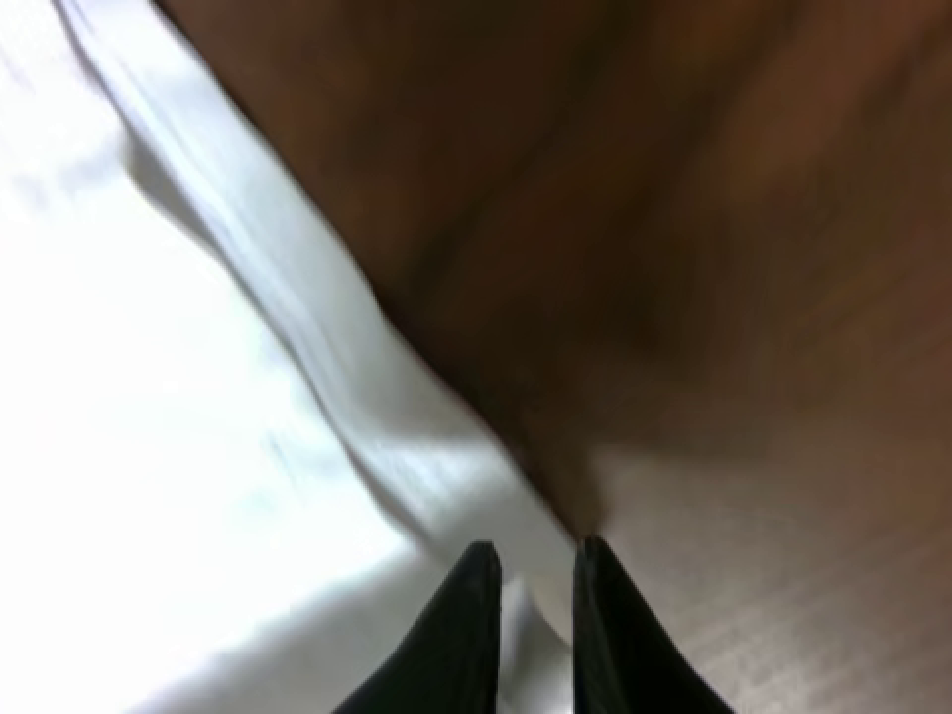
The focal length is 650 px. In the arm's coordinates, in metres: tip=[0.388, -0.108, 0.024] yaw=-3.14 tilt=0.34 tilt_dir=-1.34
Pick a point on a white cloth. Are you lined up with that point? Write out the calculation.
White cloth: pixel (167, 564)
Spot straight below the gripper: (551, 510)
Gap right in the image ≈ -0.086 m
Gap up in the image ≈ -0.017 m
Image right, in the arm's axes = (cos(yaw), sin(yaw)) = (cos(-3.14), sin(-3.14)) = (-1.000, -0.002)
Image up, in the arm's axes = (-sin(yaw), cos(yaw)) = (0.002, -1.000)
Move = gap right * image right + gap up * image up = -0.086 * (-1.000, -0.002) + (-0.017) * (0.002, -1.000) = (0.086, 0.017) m
Target = tip + move = (0.388, -0.108) + (0.086, 0.017) = (0.474, -0.091) m
Distance to move = sqrt(0.086^2 + 0.017^2) = 0.088 m
Lined up (within 0.02 m)? 0.088 >= 0.02, so no
